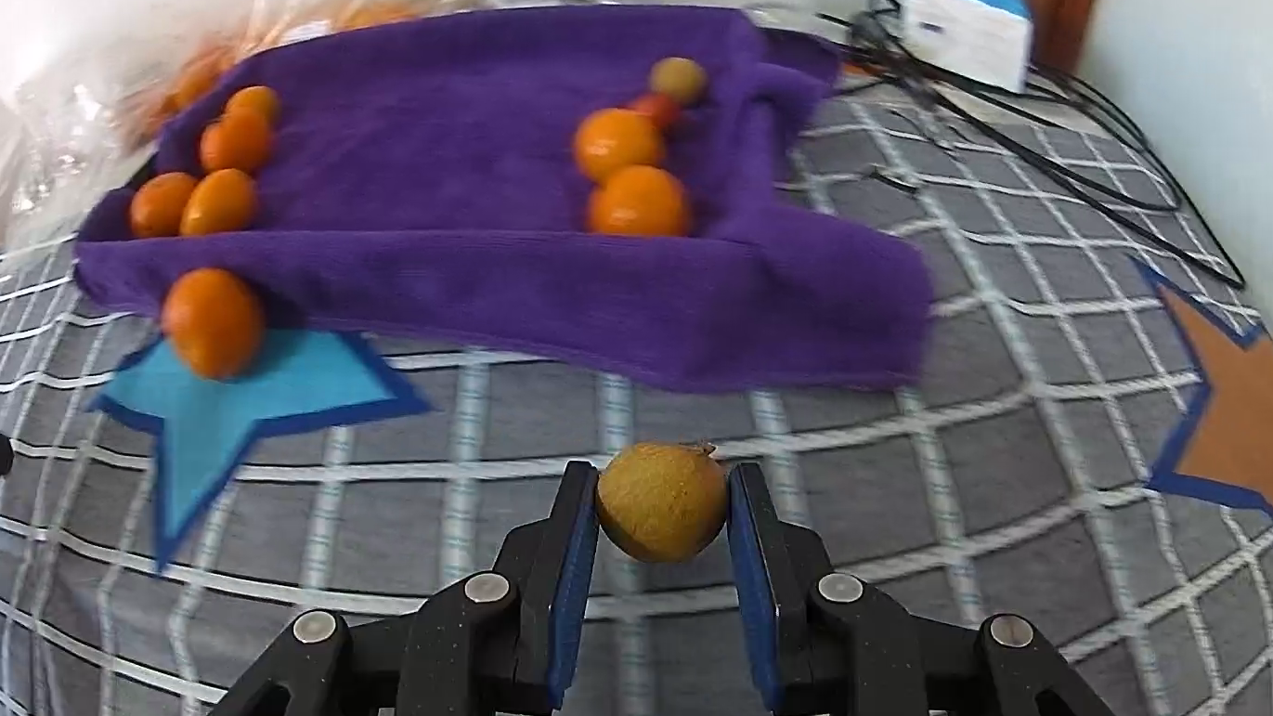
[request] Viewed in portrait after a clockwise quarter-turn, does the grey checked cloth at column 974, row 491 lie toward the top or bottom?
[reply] bottom
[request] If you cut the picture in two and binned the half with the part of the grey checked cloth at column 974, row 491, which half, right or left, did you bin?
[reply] right
